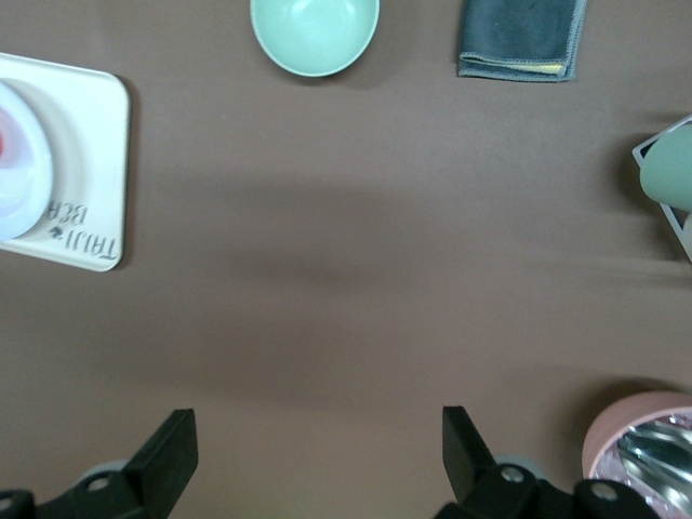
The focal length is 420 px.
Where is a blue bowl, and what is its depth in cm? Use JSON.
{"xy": [314, 38], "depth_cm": 47.5}
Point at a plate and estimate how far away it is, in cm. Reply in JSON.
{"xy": [25, 150], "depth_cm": 57.0}
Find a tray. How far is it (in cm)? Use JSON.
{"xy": [80, 105], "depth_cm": 54.3}
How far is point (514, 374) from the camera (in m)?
0.539
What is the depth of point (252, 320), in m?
0.580
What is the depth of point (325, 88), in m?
0.494
